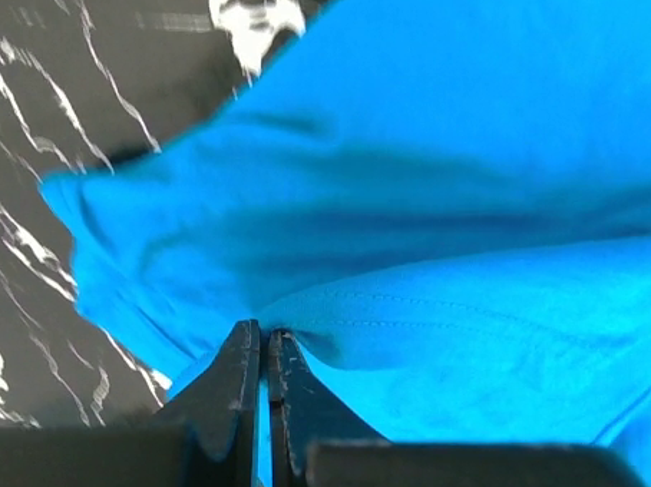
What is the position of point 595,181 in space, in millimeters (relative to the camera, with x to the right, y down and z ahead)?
(81, -19, 176)

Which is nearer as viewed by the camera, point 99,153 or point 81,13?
point 81,13

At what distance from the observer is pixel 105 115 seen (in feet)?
0.735

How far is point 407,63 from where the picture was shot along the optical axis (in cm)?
17.4

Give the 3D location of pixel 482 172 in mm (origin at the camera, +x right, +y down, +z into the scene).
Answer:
(49, -22, 183)

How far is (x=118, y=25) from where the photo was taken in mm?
207

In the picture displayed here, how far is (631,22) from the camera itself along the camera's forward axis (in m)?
0.157

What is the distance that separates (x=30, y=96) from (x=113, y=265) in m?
0.082

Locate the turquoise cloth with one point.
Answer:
(502, 131)

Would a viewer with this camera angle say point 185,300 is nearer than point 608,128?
No

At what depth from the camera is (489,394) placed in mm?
190

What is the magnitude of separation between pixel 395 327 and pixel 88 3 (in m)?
0.165

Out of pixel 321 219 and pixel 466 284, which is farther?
pixel 321 219

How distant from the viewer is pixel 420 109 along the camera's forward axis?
17.8cm

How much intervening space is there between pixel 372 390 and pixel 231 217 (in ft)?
0.264

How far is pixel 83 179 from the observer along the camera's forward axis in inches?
8.10

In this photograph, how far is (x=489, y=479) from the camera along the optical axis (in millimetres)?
33
